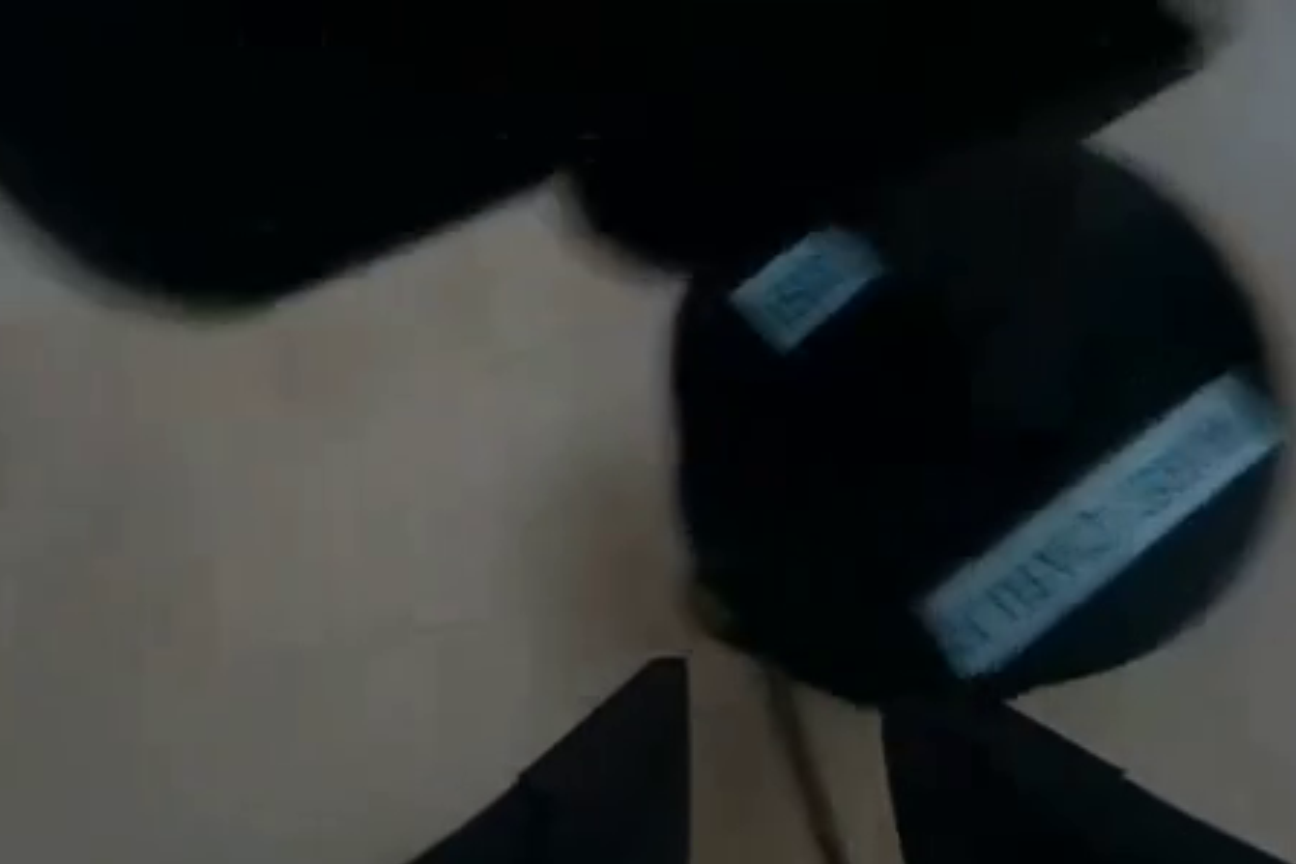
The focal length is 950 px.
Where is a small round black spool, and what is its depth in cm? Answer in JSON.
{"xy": [882, 439], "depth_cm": 9.9}
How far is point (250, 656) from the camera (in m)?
0.13
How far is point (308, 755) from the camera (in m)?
0.12
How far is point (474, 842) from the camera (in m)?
0.06
